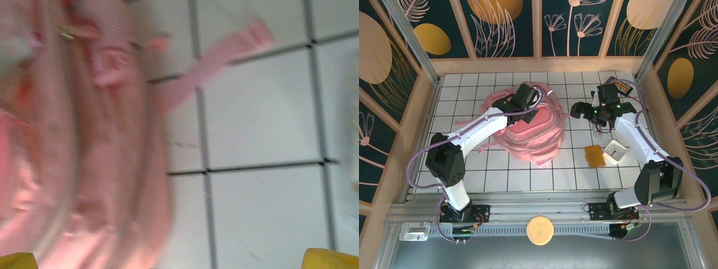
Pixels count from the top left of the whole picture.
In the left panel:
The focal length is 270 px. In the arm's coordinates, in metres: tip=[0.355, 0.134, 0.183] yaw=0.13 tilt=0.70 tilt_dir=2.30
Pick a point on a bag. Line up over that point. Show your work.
Bag: pixel (81, 170)
Where the gripper would land: (246, 218)
Error right in the picture ≈ -0.110 m
Error up in the picture ≈ 0.043 m
Picture right, in the arm's axes = (cos(yaw), sin(yaw)) = (cos(0.13), sin(0.13)) = (0.992, 0.130)
Picture up, in the arm's axes = (-sin(yaw), cos(yaw)) = (-0.130, 0.992)
Move = error right * picture right + error up * picture up = -0.110 * (0.992, 0.130) + 0.043 * (-0.130, 0.992) = (-0.115, 0.028) m
Goal = tip + move = (0.355, 0.134) + (-0.115, 0.028) = (0.240, 0.162) m
Length of the move = sqrt((-0.115)^2 + 0.028^2) = 0.118 m
Lined up already (within 0.02 m)? 0.118 >= 0.02, so no
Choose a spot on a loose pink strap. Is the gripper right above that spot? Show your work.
Loose pink strap: pixel (216, 61)
Where the gripper would land: (246, 218)
Error right in the picture ≈ -0.020 m
Error up in the picture ≈ 0.150 m
Picture right, in the arm's axes = (cos(yaw), sin(yaw)) = (cos(0.13), sin(0.13)) = (0.992, 0.130)
Picture up, in the arm's axes = (-sin(yaw), cos(yaw)) = (-0.130, 0.992)
Move = error right * picture right + error up * picture up = -0.020 * (0.992, 0.130) + 0.150 * (-0.130, 0.992) = (-0.039, 0.146) m
Goal = tip + move = (0.355, 0.134) + (-0.039, 0.146) = (0.316, 0.280) m
Length of the move = sqrt((-0.039)^2 + 0.146^2) = 0.151 m
Lined up (within 0.02 m)? 0.151 >= 0.02, so no
